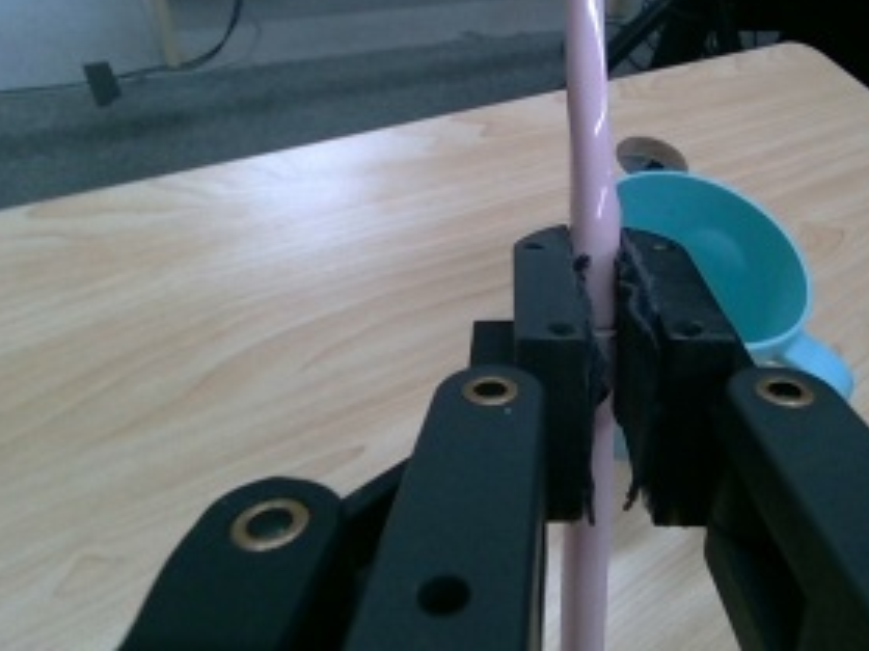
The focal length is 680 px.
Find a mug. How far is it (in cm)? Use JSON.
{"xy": [680, 207], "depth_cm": 28.3}
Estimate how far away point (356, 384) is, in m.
0.30
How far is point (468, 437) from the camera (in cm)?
6.6
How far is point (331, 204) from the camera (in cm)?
36.9
